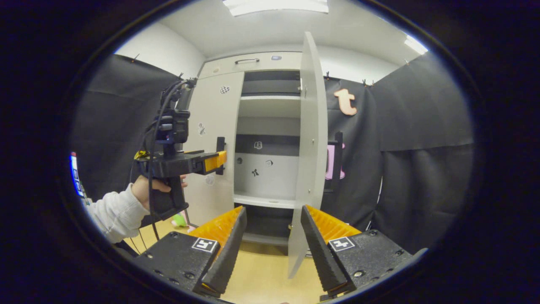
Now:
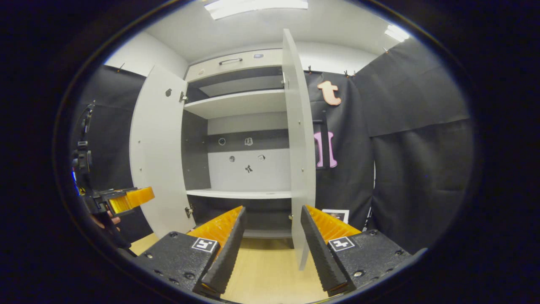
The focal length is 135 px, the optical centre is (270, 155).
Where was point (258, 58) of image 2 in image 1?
[276, 60]
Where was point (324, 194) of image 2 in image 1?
[327, 204]
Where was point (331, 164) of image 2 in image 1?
[340, 176]
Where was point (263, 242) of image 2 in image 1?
[258, 246]
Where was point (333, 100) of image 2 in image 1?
[349, 109]
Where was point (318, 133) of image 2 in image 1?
[331, 145]
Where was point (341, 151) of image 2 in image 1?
[351, 163]
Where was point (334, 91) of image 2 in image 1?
[350, 100]
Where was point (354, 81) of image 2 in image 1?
[372, 92]
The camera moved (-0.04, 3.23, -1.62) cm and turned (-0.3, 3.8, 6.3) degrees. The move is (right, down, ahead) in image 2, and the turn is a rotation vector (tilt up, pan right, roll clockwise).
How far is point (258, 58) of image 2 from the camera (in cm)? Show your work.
In image 1: (276, 60)
Lens distortion: too large to triangulate
Depth by eye ≈ 46.6 cm
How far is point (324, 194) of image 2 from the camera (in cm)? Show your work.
In image 1: (327, 204)
Lens distortion: too large to triangulate
Depth by eye ≈ 95.9 cm
